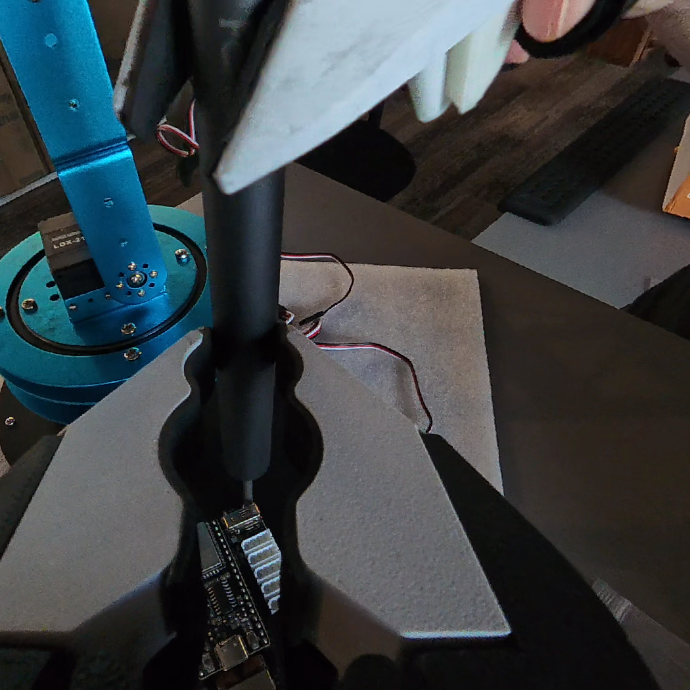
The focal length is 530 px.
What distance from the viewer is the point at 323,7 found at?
0.08m

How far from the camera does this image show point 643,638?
0.726ft

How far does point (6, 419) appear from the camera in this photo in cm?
25.2

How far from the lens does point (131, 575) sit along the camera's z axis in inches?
2.53

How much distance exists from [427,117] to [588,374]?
0.23 metres

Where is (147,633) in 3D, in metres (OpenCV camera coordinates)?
(-0.027, 0.039, 0.064)

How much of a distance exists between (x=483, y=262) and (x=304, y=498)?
31.5 cm

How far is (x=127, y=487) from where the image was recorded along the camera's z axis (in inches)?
3.06

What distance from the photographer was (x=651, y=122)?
1.19 m

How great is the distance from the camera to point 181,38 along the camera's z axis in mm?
88

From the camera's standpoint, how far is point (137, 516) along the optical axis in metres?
0.07

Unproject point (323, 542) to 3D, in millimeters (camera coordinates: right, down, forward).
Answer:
(-4, 28, 74)
